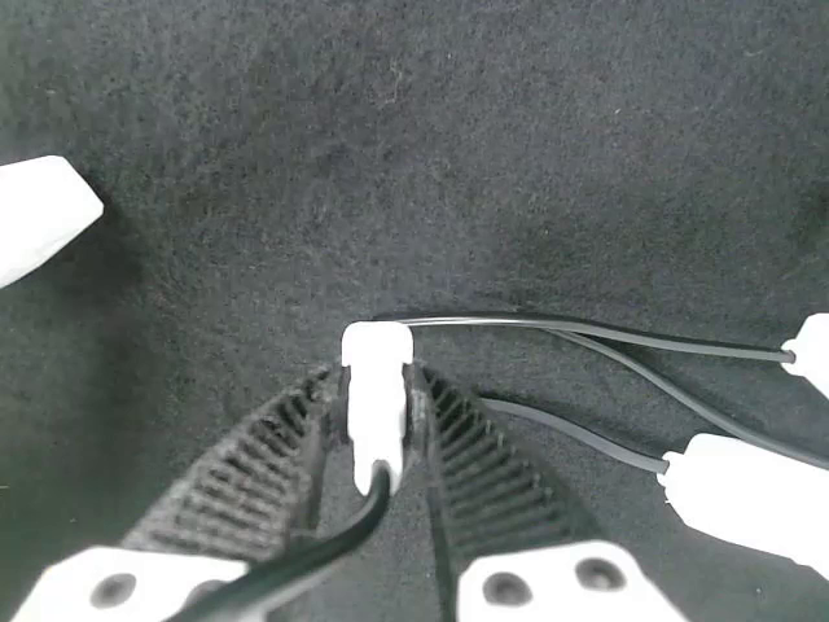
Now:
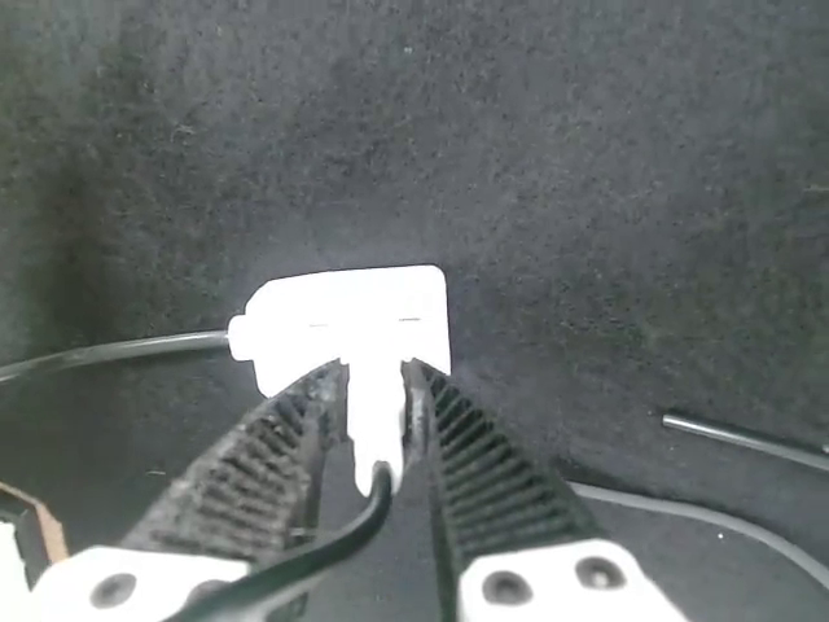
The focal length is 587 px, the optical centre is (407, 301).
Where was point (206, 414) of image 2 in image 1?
[25, 422]
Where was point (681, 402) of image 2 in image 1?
[385, 307]
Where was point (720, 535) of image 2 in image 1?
hidden
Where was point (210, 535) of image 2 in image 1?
on the gripper
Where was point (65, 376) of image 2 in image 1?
out of view
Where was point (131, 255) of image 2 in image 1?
out of view
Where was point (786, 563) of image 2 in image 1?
[550, 433]
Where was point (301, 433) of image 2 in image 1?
on the gripper
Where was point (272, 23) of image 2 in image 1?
out of view
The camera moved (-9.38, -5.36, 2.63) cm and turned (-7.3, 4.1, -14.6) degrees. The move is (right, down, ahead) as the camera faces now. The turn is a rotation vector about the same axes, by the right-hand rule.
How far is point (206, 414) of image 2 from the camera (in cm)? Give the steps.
Same point in image 1: (25, 422)
Lens distortion: small
Without the rotation = (25, 422) rotated by (7.3, -4.1, 14.6) degrees = (-44, 241)
Disparity in x = -44 − 206 = -250 px
Pixels from centre = -44 − 407 = -451 px
Depth = (focal length × move right − pixels from centre × move ahead) ÷ disparity = (587 × (-9.38) − (-451) × 2.63) ÷ (-250) = (-5506.06 − (-1186.13)) ÷ (-250) = -4319.93 ÷ (-250) = 17.3 cm
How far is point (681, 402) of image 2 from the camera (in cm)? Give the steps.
Same point in image 1: (385, 307)
Lens distortion: small
Without the rotation = (385, 307) rotated by (7.3, -4.1, 14.6) degrees = (352, 221)
Disparity in x = 352 − 681 = -329 px
Pixels from centre = 352 − 407 = -55 px
Depth = (focal length × move right − pixels from centre × move ahead) ÷ disparity = (587 × (-9.38) − (-55) × 2.63) ÷ (-329) = (-5506.06 − (-144.65)) ÷ (-329) = -5361.41 ÷ (-329) = 16.3 cm
